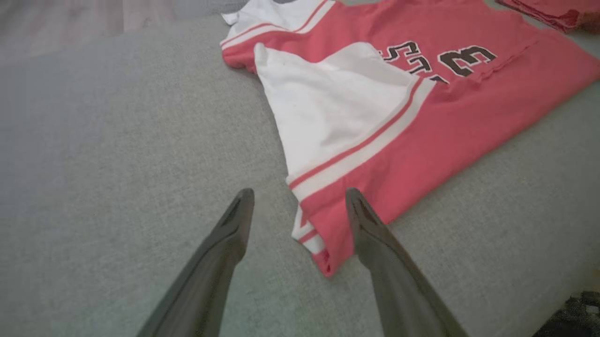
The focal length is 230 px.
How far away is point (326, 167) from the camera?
0.144m

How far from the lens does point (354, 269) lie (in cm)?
13.1

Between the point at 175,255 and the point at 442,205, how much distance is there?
6.75 inches

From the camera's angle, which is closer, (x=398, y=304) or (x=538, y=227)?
(x=398, y=304)

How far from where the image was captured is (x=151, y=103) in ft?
0.621

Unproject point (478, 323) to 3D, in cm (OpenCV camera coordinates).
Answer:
(10.1, 8.3, 12.4)

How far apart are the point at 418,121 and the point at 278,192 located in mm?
120

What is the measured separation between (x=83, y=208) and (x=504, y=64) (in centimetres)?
39.3

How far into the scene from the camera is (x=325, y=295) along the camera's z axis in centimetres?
12.3

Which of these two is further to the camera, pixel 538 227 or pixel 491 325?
pixel 538 227

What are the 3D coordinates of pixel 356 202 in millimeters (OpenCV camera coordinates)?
(23, 10, 94)

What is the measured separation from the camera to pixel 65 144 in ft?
0.542

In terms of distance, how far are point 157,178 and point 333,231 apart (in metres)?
0.119

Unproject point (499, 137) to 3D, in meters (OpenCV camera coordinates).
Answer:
(0.163, -0.033, 0.181)

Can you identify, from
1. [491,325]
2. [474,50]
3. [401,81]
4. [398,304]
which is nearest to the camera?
[398,304]

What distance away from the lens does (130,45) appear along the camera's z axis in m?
0.254

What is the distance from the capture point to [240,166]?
0.157 meters

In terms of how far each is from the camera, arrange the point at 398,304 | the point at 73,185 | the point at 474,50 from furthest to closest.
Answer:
the point at 474,50
the point at 73,185
the point at 398,304

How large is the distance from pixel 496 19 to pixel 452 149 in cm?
30.4

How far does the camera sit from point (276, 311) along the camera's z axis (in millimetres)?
118

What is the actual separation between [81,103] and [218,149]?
144 mm

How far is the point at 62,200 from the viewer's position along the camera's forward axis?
140 mm

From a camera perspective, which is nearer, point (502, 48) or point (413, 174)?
point (413, 174)
